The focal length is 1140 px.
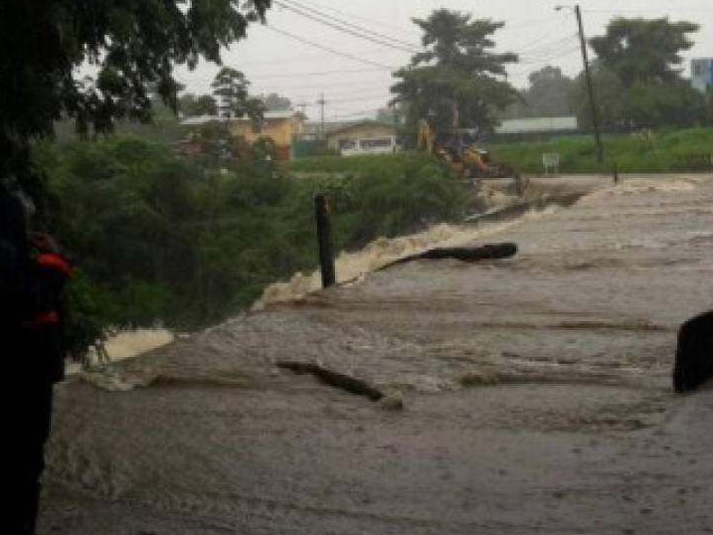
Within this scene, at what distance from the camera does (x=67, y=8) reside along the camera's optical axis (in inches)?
396

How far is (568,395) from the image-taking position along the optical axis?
25.5 feet

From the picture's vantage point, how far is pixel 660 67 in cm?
7104

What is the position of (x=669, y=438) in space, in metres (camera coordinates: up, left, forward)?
(-0.96, -1.76, 6.37)

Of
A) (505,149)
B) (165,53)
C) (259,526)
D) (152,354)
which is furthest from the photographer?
(505,149)

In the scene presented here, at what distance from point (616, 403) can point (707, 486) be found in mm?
2088

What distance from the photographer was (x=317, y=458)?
6320 mm

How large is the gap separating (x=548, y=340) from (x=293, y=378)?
102 inches

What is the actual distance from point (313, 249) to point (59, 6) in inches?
1020

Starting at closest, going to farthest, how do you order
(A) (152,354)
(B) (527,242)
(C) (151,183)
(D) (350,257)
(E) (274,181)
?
1. (A) (152,354)
2. (B) (527,242)
3. (D) (350,257)
4. (C) (151,183)
5. (E) (274,181)

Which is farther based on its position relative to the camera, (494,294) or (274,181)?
(274,181)

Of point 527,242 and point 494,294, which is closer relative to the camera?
point 494,294

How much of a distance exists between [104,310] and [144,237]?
1751cm

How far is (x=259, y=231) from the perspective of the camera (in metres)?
35.0

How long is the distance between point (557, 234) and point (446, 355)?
13.8m

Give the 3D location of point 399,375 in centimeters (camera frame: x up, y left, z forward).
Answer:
(-83, -33, 879)

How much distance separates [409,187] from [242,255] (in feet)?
34.3

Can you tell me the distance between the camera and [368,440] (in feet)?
22.2

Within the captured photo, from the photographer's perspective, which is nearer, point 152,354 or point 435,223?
point 152,354

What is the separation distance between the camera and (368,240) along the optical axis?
143 feet

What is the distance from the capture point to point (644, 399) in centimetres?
748

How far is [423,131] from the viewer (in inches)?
1958

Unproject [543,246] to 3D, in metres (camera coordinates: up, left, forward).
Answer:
(0.38, -3.33, 20.25)
